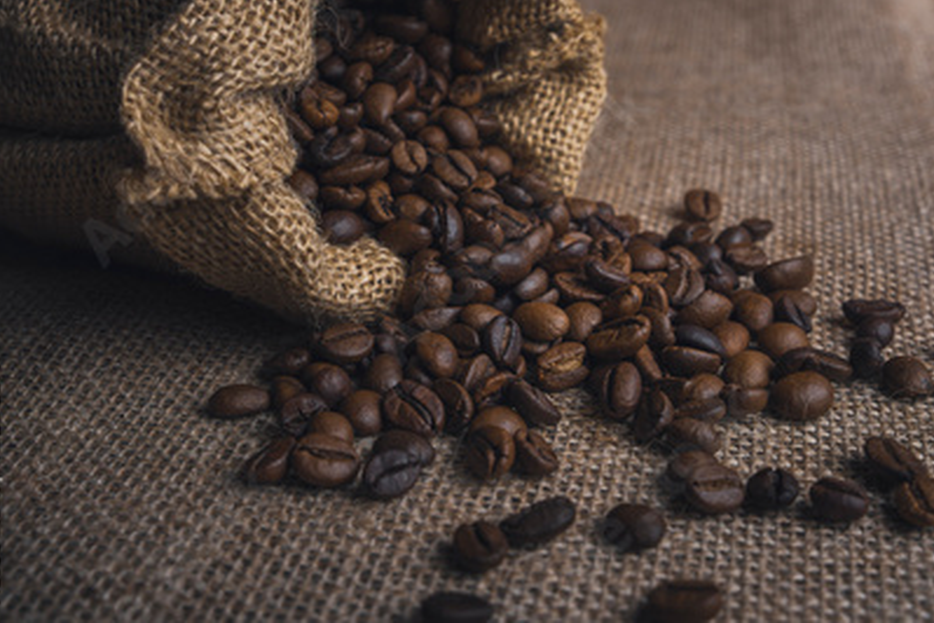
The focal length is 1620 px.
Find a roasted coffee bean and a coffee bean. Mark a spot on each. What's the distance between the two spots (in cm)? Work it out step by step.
Roasted coffee bean: at (813, 364), depth ≈ 26.1 cm
Coffee bean: at (539, 523), depth ≈ 23.0 cm
Offset across the image ≈ 4.8 cm
Depth offset = 26.1 − 23.0 = 3.1 cm
Total distance = √(offset across the image² + depth offset²) = √(4.8² + 3.1²) = 5.7 cm
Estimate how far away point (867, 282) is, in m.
0.30
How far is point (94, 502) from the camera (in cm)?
23.7
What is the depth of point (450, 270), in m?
0.27
